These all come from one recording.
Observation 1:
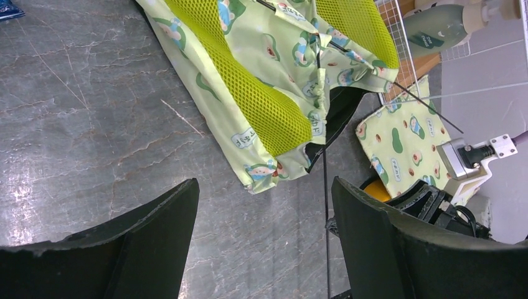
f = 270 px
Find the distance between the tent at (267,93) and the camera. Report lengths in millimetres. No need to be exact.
Around 321 mm
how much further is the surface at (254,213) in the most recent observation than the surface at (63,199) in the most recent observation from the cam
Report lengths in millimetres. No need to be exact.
Around 131 mm
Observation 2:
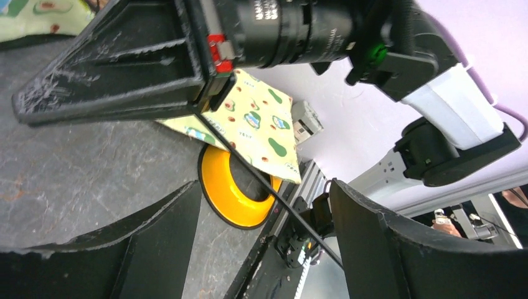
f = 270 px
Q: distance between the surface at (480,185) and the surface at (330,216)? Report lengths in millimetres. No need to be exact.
Around 478 mm
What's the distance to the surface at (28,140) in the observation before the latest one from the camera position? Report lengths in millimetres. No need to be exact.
Around 250 mm
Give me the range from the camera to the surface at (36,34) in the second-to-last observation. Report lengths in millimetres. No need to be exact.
Around 252 mm
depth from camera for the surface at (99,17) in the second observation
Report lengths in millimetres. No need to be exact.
Around 128 mm
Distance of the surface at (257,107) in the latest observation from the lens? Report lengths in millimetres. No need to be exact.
Around 685 mm
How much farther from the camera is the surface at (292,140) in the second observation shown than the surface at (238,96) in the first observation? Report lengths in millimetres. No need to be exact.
383 mm
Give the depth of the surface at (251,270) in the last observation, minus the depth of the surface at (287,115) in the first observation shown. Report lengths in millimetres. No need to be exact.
184 mm
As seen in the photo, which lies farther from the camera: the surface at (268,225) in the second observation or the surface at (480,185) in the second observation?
The surface at (480,185) in the second observation
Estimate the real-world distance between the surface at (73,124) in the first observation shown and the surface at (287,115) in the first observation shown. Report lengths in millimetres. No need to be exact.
Around 231 mm
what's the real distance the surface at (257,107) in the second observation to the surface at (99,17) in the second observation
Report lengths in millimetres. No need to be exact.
Around 561 mm
